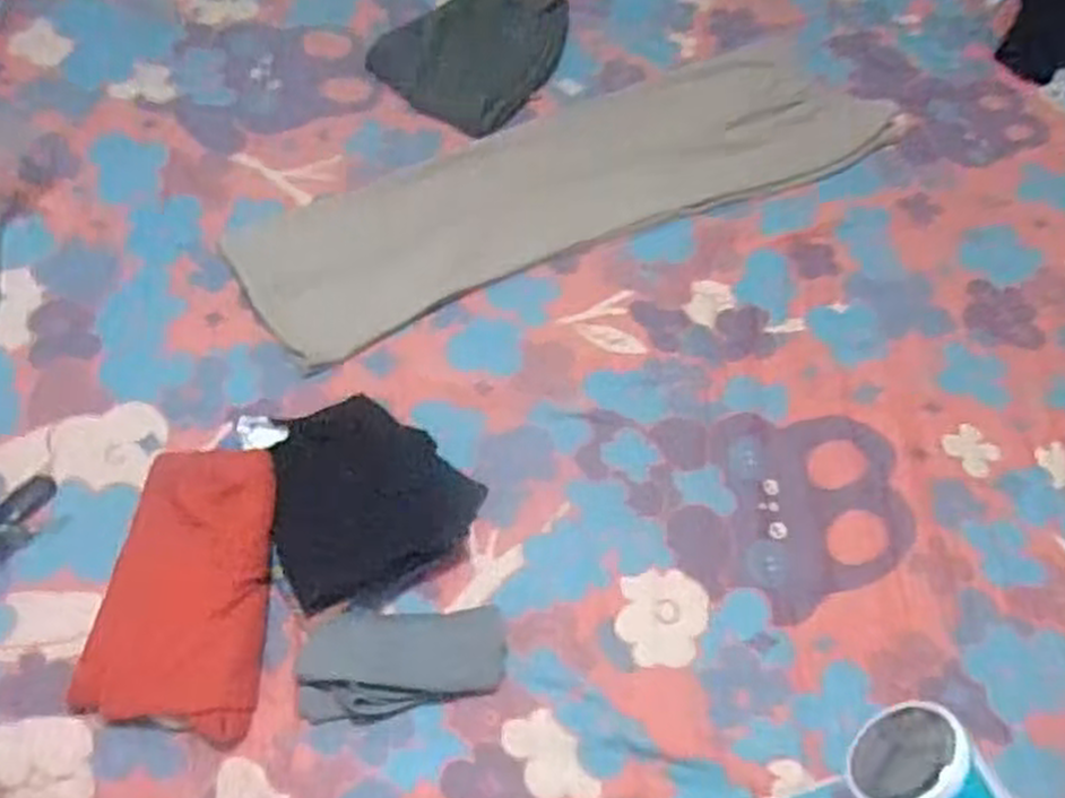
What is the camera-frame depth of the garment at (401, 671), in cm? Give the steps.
Edges: (295, 669), (507, 661)
Physical span across the line of sight ≈ 19.7 cm
Span in pixels = sqrt((507 - 295)^2 + (669 - 661)^2) = 212 px
Focal length ≈ 890 px
Depth = focal length * physical span / span in pixels = 890 * 19.7 / 212 = 82.7 cm
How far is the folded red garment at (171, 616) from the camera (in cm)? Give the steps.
Edges: (212, 449), (150, 719)
Physical span across the line of sight ≈ 25.6 cm
Span in pixels = sqrt((212 - 150)^2 + (719 - 449)^2) = 277 px
Depth = focal length * physical span / span in pixels = 890 * 25.6 / 277 = 82.3 cm
